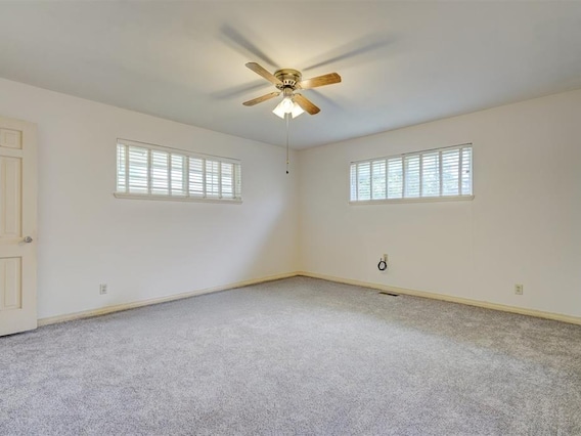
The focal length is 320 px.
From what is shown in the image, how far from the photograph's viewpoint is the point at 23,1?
204 cm

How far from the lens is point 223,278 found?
197 inches

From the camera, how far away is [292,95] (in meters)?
2.98

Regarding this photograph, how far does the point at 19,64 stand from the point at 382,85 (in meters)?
3.37

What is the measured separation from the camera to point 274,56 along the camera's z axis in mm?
2650

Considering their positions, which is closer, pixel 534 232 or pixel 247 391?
pixel 247 391

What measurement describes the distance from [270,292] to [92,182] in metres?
2.76

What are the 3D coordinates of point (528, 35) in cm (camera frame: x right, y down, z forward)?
(176, -135, 231)

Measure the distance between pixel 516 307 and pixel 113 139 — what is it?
17.2 ft

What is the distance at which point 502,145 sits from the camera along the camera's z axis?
149 inches

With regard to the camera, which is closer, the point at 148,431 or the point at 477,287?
the point at 148,431

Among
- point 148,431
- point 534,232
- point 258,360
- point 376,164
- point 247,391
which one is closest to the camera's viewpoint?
point 148,431

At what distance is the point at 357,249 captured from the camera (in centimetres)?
529

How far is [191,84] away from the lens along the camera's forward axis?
126 inches

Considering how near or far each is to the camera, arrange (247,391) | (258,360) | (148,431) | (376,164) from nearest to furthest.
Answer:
(148,431)
(247,391)
(258,360)
(376,164)

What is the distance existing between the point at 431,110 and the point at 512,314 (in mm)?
2605

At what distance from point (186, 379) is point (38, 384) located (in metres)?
0.97

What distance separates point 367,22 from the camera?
2184mm

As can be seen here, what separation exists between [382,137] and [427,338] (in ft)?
10.3

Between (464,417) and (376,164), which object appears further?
(376,164)

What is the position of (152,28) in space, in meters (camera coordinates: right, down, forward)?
(-0.99, -1.37, 2.28)

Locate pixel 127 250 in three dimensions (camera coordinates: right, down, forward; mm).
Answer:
(-2054, 406, 4000)

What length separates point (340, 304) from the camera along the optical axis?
409 cm
